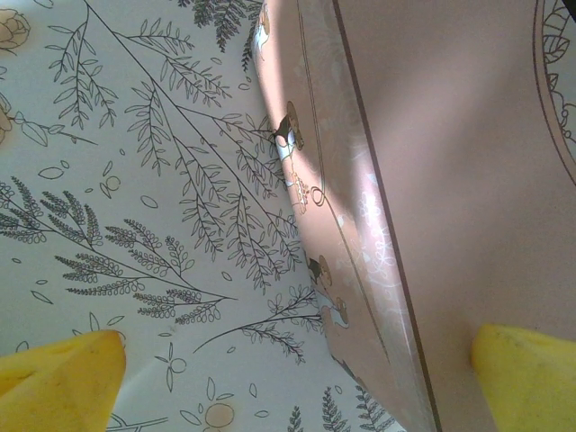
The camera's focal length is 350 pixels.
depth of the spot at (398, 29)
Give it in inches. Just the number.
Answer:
3.6
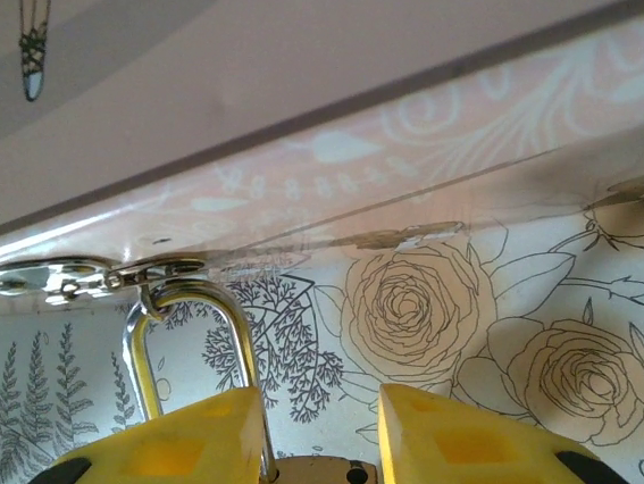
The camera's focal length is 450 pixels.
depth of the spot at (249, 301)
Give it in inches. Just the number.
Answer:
5.4
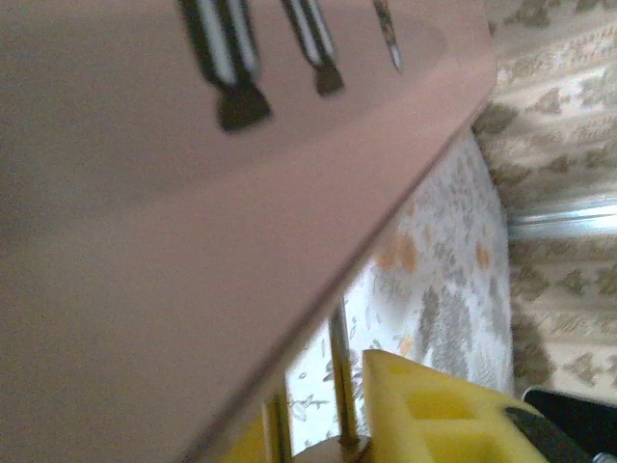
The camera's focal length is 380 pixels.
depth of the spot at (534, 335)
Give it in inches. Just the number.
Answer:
24.7
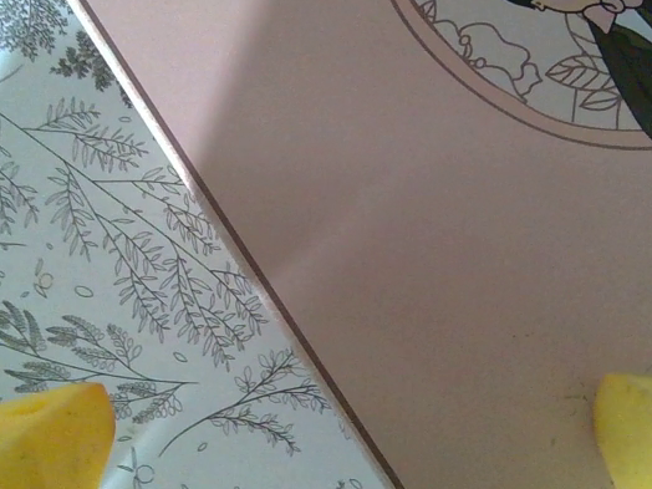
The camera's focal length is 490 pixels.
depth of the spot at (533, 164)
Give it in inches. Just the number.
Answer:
4.2
